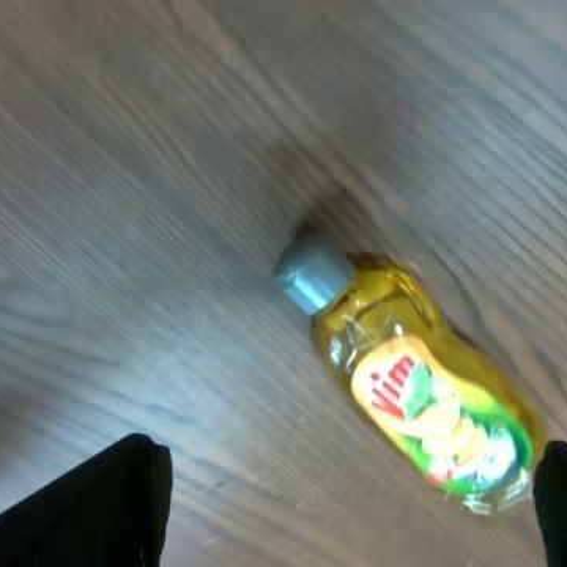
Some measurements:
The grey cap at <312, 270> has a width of 3 cm.
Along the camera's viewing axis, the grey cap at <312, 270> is 22 cm out.
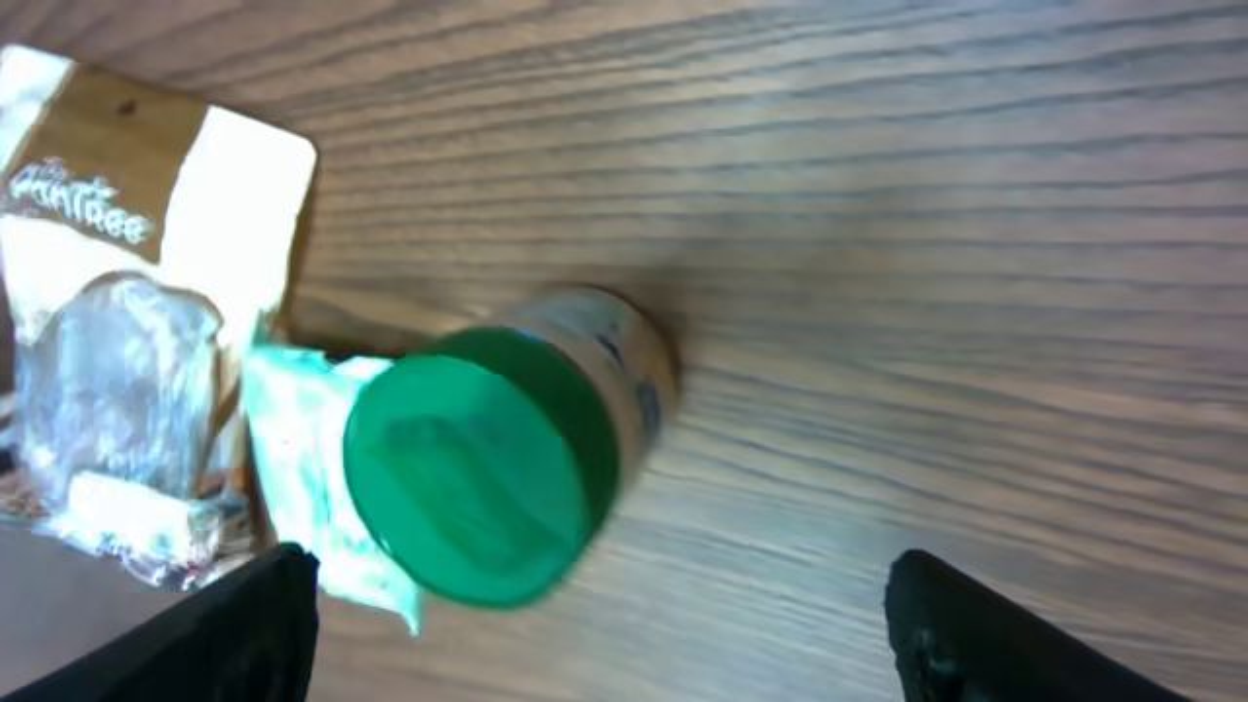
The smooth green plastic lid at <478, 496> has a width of 7 cm.
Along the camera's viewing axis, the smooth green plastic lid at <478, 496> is 14 cm out.
